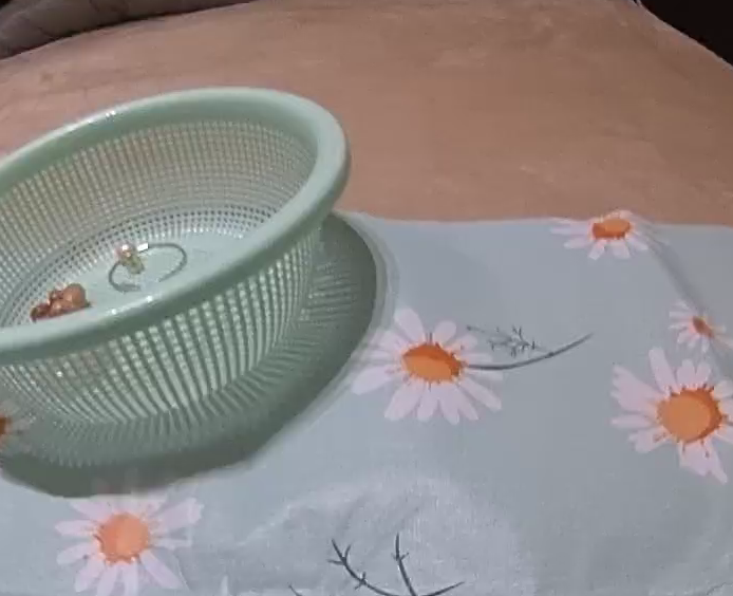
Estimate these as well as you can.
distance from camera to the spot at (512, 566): 187 mm.
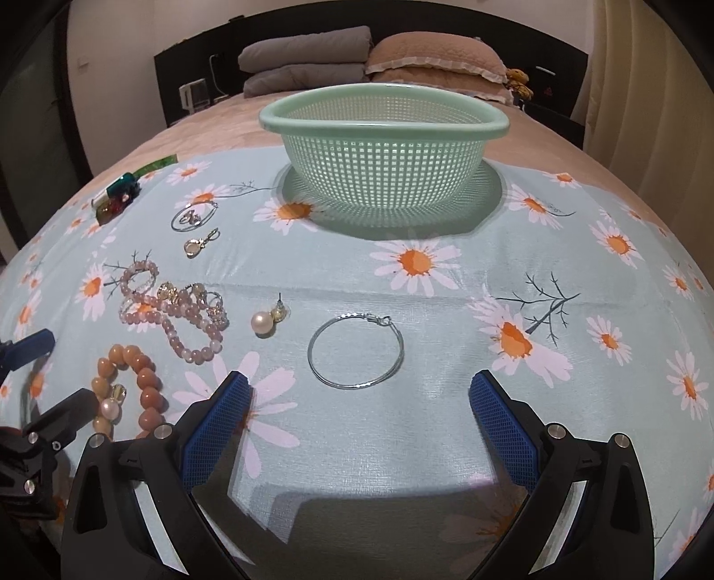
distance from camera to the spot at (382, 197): 179 mm.
